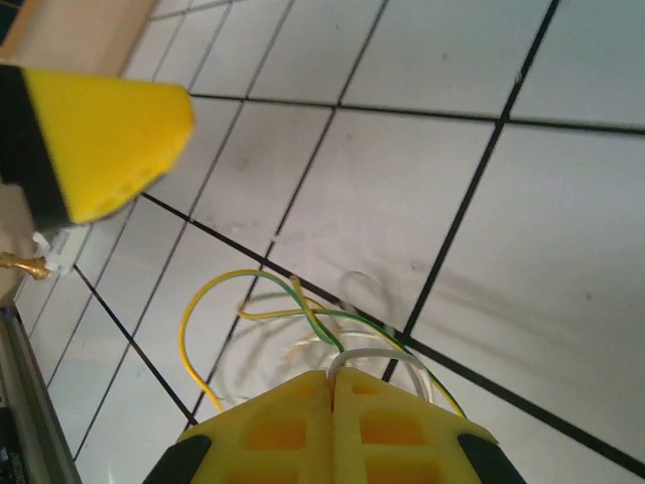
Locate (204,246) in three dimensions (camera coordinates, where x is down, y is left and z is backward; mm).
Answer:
(0, 81, -274)

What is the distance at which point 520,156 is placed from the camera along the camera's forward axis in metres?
0.157

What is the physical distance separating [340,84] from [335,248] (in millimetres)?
105

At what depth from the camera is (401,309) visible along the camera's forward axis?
0.553 ft

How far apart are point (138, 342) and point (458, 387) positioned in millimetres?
234

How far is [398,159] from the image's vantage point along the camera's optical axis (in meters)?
0.194

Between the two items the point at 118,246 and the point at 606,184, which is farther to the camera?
the point at 118,246

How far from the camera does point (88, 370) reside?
324 millimetres

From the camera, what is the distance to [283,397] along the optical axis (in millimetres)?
77

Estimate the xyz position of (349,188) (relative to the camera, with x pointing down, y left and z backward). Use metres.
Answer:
(-0.030, -0.014, -0.208)

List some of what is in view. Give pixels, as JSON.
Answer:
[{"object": "white cable", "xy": [368, 355]}]

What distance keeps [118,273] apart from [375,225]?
0.256 m

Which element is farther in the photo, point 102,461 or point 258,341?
point 102,461

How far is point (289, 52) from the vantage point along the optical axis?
283mm

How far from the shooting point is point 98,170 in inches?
5.63

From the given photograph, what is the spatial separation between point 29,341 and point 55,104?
399mm

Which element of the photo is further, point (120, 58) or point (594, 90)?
point (120, 58)

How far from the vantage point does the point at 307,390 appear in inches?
3.15
